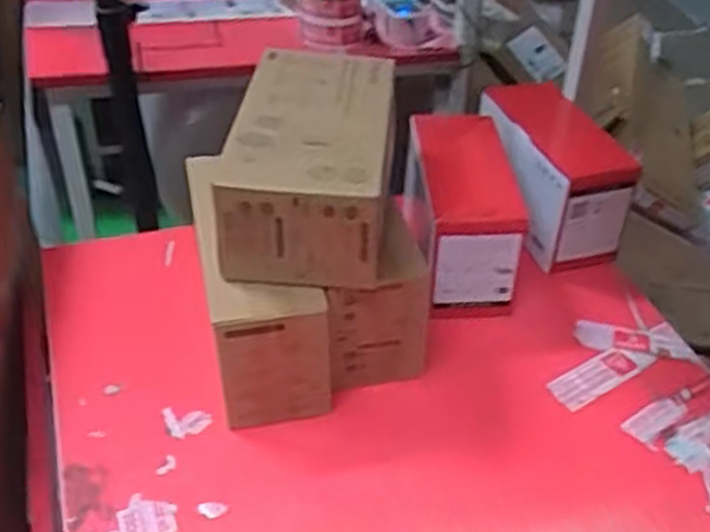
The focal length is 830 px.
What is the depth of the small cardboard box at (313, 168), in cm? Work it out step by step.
Opposite edges: (303, 51), (303, 286)
Actual size ≈ 24.4 cm
Size in pixels = 286 - 51 = 235 px
Distance = focal length × actual size / size in pixels = 830 × 24.4 / 235 = 86.2 cm
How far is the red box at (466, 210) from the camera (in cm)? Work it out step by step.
Opposite edges: (440, 114), (492, 305)
Actual size ≈ 24.9 cm
Size in pixels = √((492 - 440)² + (305 - 114)²) = 198 px
Distance = focal length × actual size / size in pixels = 830 × 24.9 / 198 = 104.4 cm
